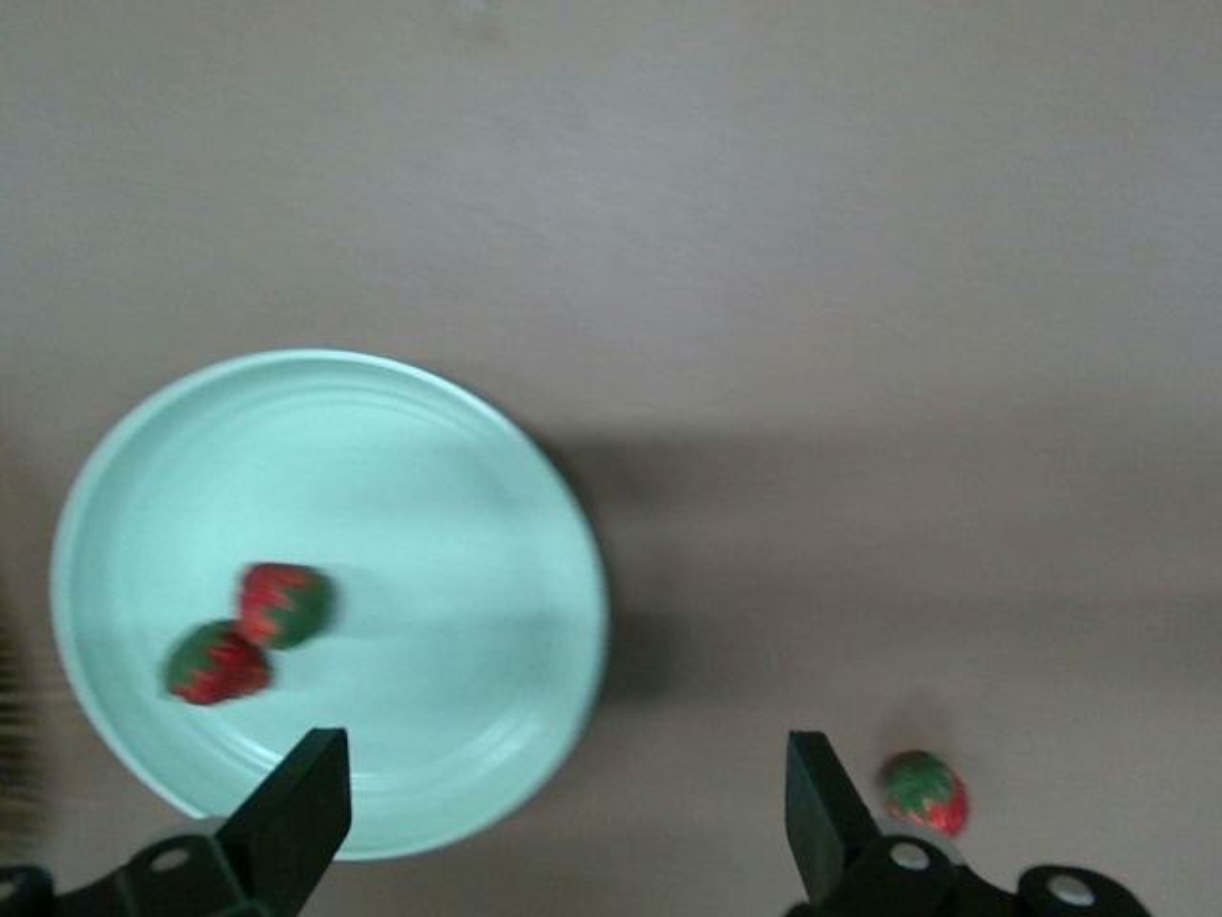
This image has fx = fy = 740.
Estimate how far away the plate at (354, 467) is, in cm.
26.5
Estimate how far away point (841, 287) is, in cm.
27.5
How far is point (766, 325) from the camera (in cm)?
27.8
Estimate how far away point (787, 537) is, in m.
0.293
